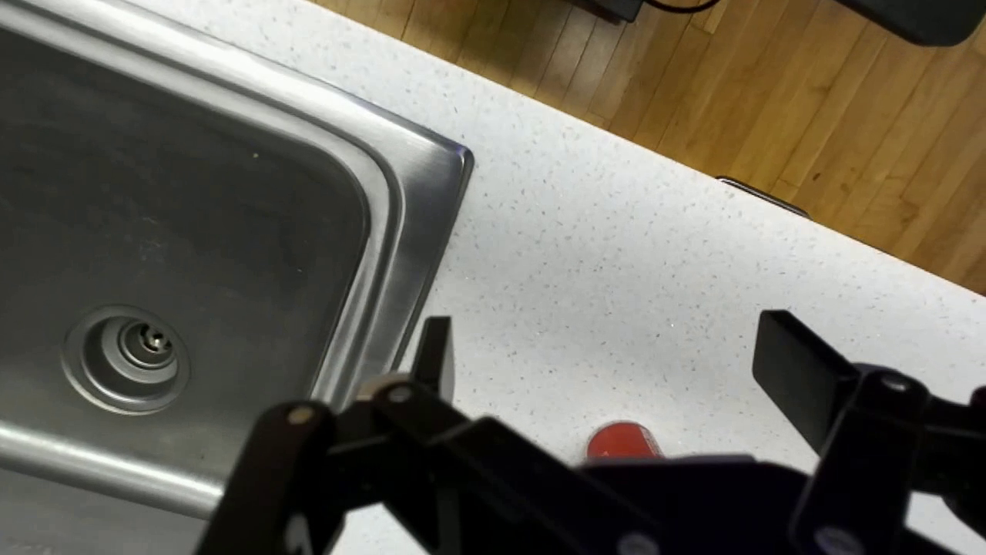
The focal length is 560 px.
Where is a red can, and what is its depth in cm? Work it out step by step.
Pixel: (622, 442)
Edges: (589, 441), (654, 439)
Apparent size = √((654 - 589)² + (441 - 439)²) = 65 px
Physical size ≈ 5.1 cm
Depth = focal length × physical size / apparent size = 560 × 5.1 / 65 = 43.9 cm
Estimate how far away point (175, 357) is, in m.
0.528
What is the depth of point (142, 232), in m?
0.484
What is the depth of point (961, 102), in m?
1.224
